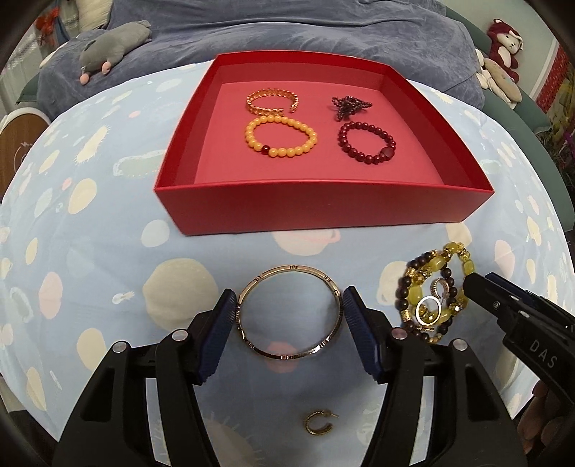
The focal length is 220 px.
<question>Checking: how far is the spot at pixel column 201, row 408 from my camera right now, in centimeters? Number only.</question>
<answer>9.1</answer>
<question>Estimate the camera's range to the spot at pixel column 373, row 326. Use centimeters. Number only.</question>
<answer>8.1</answer>
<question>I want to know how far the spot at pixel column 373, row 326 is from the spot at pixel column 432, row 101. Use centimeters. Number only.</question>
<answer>43.2</answer>
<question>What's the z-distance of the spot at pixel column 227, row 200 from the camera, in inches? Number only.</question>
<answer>4.4</answer>
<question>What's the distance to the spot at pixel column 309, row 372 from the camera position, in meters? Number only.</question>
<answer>0.108</answer>
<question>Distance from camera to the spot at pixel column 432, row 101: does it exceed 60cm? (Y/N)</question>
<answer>N</answer>
